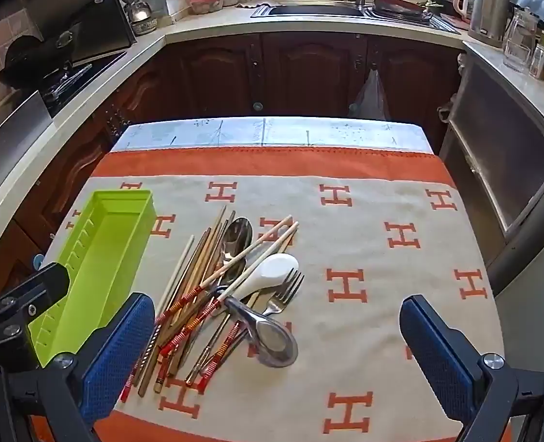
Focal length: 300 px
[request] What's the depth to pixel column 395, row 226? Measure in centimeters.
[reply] 38.9
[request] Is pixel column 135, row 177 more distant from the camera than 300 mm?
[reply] Yes.
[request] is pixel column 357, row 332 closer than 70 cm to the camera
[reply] Yes.
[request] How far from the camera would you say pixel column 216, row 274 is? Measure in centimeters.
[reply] 34.8
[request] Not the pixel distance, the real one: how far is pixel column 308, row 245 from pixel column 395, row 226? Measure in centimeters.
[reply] 12.7
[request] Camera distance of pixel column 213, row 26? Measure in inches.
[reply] 33.0
